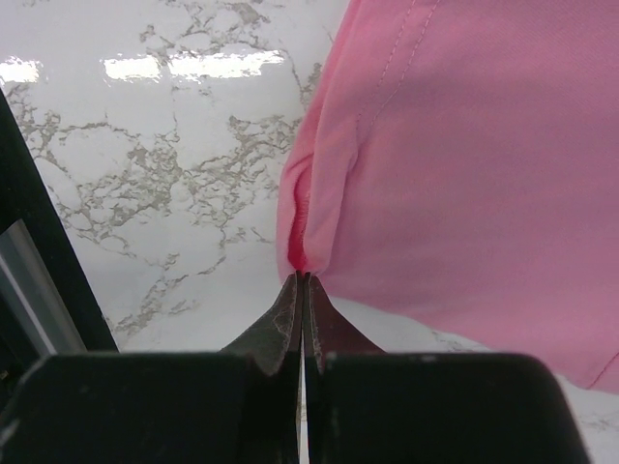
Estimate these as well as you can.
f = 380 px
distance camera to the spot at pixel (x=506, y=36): 11.3 centimeters
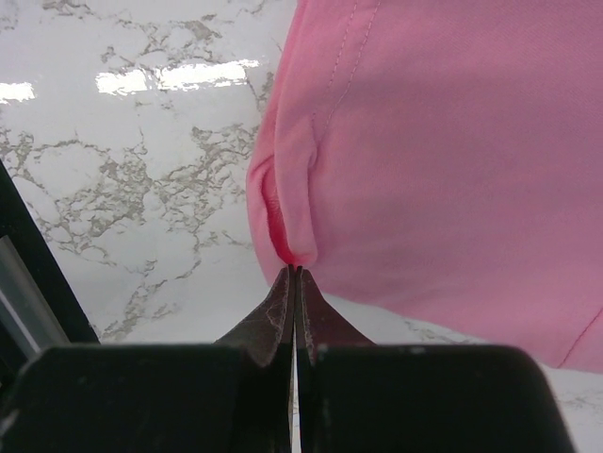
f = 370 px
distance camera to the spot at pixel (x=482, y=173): 14.1 centimeters
